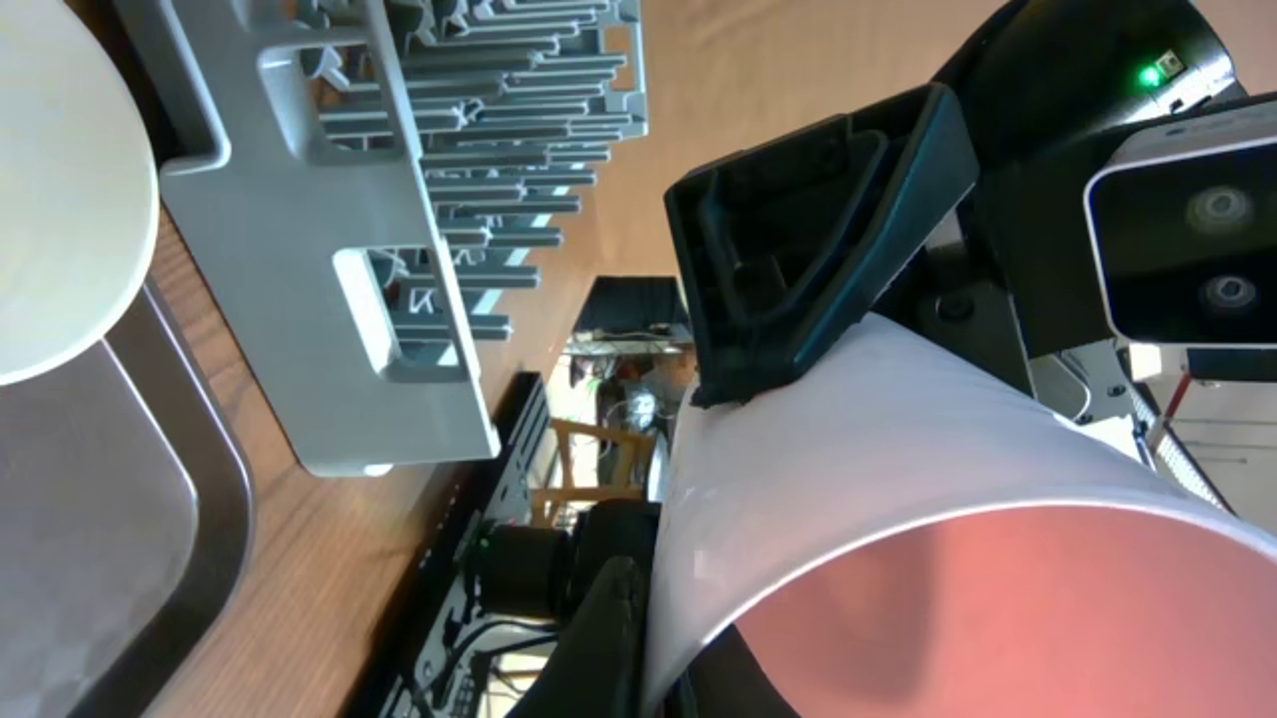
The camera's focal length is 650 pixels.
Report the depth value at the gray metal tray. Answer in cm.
22.3 cm

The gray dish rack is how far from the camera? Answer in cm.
22.7 cm

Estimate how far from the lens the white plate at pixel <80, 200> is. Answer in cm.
12.4 cm

